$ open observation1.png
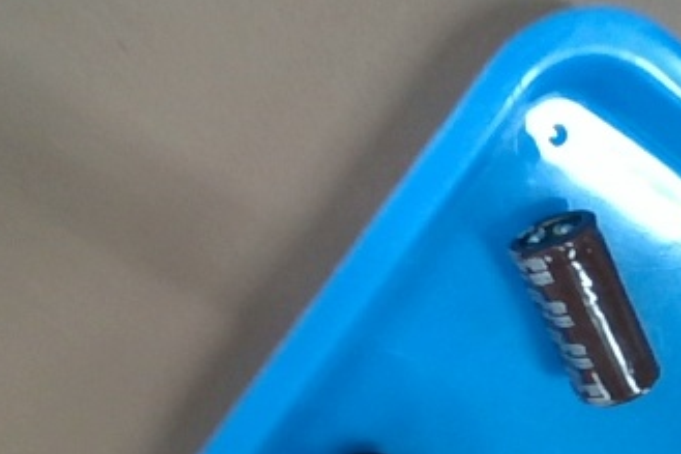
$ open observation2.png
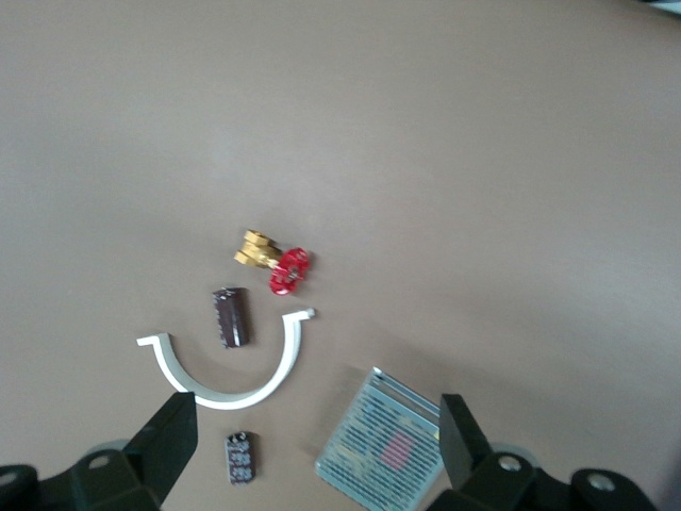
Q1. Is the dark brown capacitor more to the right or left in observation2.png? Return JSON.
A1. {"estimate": "left"}

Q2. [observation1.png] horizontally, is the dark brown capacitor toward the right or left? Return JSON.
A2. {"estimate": "right"}

